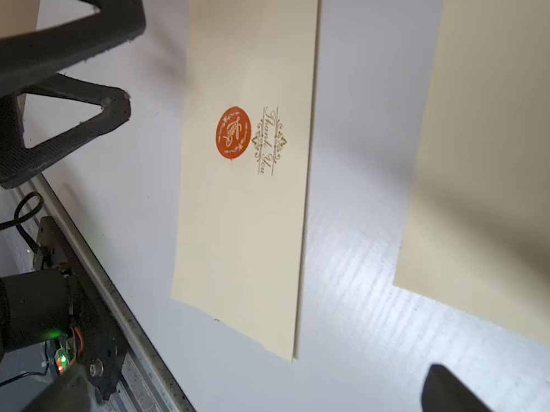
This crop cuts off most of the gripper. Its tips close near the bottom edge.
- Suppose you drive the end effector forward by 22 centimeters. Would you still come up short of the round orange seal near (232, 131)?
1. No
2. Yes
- 1.
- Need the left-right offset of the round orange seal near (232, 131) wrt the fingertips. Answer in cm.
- 1.3 centimeters to the left.
